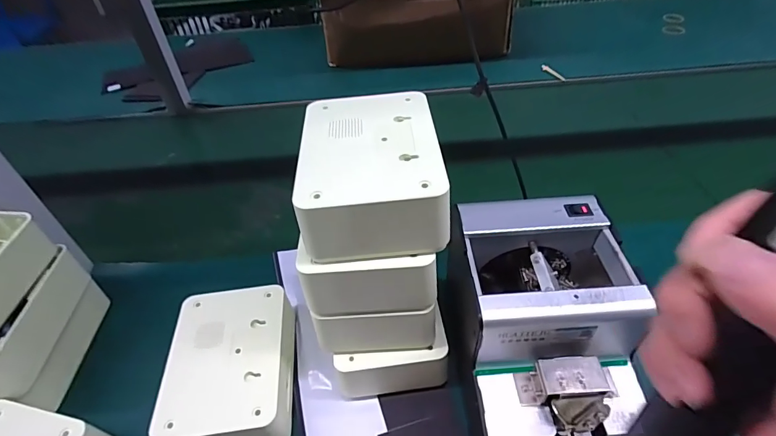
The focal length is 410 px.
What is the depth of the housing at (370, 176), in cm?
32.4
